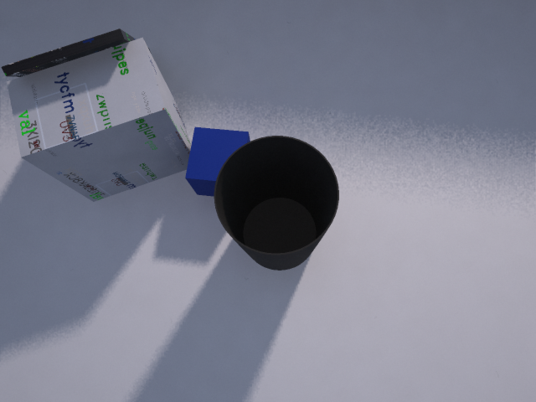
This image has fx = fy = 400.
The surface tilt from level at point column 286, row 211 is 0°.
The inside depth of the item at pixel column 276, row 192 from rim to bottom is 5.9 inches.
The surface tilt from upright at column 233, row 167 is 2°.
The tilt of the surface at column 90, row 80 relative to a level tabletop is 0°.
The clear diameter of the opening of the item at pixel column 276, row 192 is 3.8 inches.
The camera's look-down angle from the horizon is 73°.
